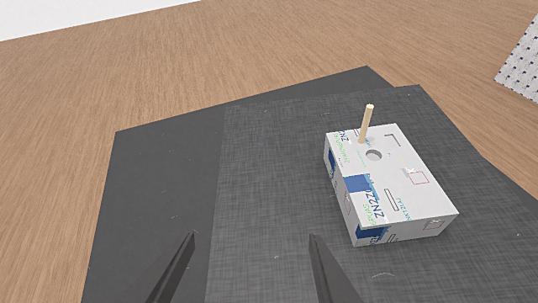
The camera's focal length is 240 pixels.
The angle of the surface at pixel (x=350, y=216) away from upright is 0°.
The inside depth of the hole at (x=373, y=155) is 0.3 inches.
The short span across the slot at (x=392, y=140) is 0.5 inches.
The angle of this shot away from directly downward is 43°.
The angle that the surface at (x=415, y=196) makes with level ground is 0°.
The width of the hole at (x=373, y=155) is 0.9 inches.
